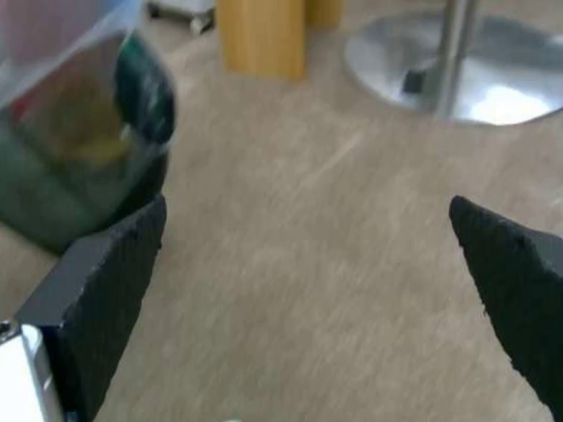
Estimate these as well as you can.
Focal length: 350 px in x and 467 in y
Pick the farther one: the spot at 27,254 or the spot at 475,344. The spot at 27,254.
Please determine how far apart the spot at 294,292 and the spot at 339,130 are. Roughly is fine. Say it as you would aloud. Thirteen inches.
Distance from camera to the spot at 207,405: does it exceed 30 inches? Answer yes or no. No.
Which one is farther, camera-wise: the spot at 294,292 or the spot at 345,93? The spot at 345,93.
